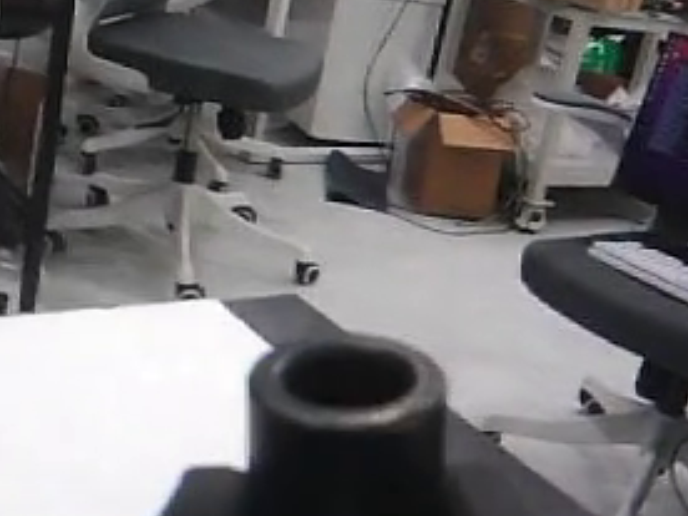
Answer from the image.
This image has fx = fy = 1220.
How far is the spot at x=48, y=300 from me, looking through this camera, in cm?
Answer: Estimated at 263.5cm.
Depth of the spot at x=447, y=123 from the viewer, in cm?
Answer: I'd say 364.2cm.
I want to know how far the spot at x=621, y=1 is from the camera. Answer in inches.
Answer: Roughly 135.8in from the viewpoint.
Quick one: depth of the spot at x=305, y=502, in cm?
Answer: 10.5cm or so.
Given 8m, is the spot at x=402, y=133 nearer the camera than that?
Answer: Yes.
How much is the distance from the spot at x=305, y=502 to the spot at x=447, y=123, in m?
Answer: Somewhere around 3.576m.
